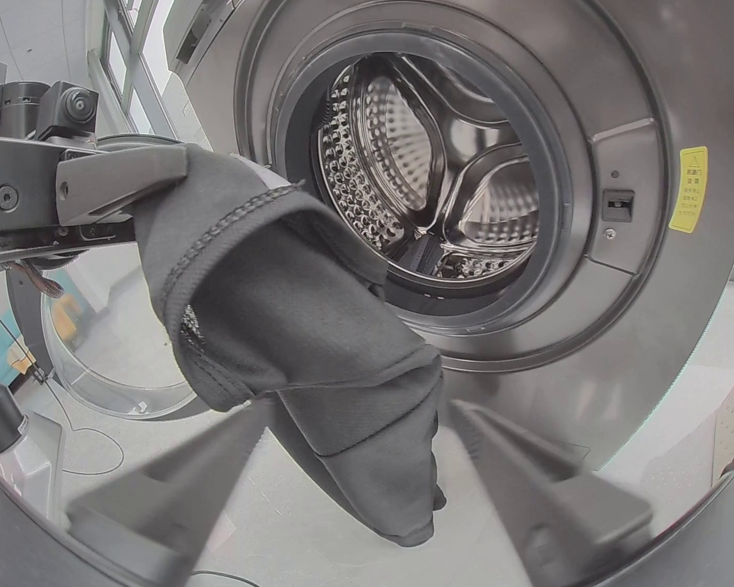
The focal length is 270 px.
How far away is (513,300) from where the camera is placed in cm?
23.4

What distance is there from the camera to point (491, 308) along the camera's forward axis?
0.259 m

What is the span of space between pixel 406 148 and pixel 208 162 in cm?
49.2

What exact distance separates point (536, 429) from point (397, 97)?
0.598 meters

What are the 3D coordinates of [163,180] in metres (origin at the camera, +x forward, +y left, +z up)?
(0.071, 0.068, 0.036)

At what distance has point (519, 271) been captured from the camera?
0.273 meters

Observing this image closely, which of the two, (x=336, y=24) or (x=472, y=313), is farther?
(x=472, y=313)

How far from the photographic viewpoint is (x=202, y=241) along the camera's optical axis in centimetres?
6.4

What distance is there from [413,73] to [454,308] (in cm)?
40.3

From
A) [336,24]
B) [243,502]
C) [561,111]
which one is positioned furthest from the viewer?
[243,502]

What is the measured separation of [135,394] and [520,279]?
0.529 m

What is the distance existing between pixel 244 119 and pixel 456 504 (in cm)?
65.6

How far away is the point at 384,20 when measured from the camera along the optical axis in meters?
0.133

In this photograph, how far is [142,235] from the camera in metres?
0.074

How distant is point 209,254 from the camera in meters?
0.064

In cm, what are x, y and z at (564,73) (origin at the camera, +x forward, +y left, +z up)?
(10.5, -11.9, 12.4)

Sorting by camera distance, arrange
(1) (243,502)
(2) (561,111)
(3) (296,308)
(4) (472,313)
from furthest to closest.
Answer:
(1) (243,502) > (4) (472,313) > (2) (561,111) > (3) (296,308)

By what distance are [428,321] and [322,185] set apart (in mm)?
241

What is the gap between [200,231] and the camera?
0.065 meters

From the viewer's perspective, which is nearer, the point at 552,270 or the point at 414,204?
the point at 552,270

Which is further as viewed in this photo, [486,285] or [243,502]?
[243,502]

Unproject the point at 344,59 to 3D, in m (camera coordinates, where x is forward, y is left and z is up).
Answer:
(0.168, 0.016, 0.186)

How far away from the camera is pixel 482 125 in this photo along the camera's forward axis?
14.60 inches
